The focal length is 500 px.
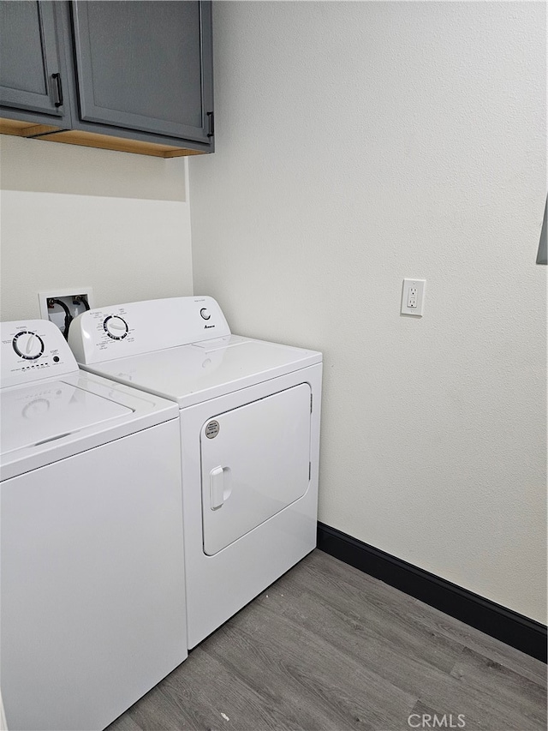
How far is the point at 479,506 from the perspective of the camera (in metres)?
1.58

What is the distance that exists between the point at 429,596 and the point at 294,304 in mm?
1152

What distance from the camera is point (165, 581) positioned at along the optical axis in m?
1.38

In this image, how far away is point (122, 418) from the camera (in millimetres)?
1213

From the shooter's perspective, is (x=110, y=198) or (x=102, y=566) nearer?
(x=102, y=566)

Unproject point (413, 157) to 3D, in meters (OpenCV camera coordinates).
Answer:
(0.42, -0.63, 1.51)

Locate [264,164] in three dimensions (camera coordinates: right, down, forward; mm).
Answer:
(-37, -755, 1878)

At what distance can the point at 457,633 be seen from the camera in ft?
5.33

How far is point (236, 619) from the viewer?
1.68 metres

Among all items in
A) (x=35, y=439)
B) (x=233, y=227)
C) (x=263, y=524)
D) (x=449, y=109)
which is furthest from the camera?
(x=233, y=227)

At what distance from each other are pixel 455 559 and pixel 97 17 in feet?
6.60

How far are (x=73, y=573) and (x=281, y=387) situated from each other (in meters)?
0.81

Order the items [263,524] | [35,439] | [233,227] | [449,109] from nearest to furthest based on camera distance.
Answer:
1. [35,439]
2. [449,109]
3. [263,524]
4. [233,227]

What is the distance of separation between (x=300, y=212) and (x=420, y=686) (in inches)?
61.5

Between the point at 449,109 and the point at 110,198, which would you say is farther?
the point at 110,198

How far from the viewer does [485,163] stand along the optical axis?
1375mm

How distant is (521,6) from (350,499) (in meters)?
1.59

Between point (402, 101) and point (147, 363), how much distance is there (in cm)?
115

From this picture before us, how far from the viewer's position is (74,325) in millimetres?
1683

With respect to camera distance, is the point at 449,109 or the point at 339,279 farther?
the point at 339,279

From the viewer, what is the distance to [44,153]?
1.69 m

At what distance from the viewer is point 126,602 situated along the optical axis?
1.28m

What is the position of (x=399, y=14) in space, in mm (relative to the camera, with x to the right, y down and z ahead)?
(366, -1023, 1452)
